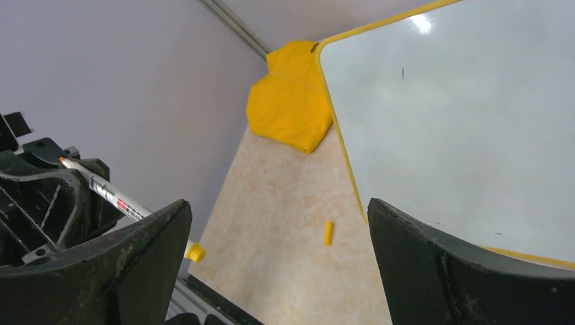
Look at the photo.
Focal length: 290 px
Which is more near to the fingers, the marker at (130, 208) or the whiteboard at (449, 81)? The marker
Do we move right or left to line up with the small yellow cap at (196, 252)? Left
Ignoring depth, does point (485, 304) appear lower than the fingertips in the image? Yes
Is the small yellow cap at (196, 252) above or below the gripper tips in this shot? Below
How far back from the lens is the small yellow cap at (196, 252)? 17.6 centimetres
